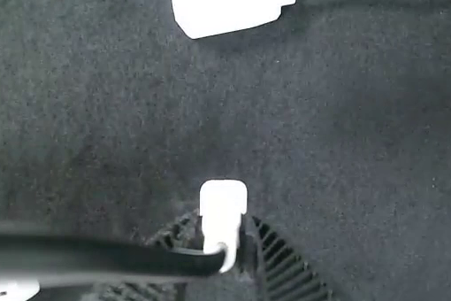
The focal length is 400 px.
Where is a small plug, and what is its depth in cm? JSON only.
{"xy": [223, 204], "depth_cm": 12.4}
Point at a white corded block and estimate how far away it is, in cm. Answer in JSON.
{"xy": [226, 4], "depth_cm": 18.4}
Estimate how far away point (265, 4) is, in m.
0.19
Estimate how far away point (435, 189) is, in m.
0.20
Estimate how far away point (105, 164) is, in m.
0.22
